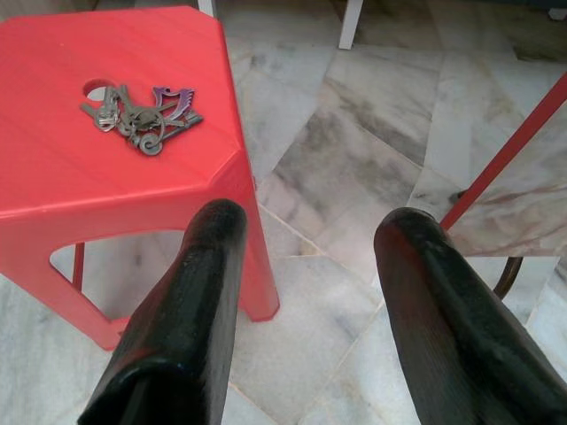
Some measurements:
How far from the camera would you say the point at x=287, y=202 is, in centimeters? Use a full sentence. Along the camera's viewing axis, the point at x=287, y=202 is 84.0cm out.
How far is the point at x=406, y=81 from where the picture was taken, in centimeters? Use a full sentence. Measured from the camera, the point at x=406, y=81 is 103.7cm away.
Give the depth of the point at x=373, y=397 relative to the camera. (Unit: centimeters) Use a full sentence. Measured from the camera, the point at x=373, y=397 is 65.9cm away.
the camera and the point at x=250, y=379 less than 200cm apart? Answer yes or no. Yes.
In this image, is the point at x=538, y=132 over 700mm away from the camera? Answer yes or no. No.
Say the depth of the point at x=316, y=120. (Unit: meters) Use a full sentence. The camera is separated from the point at x=316, y=120 by 0.958m.
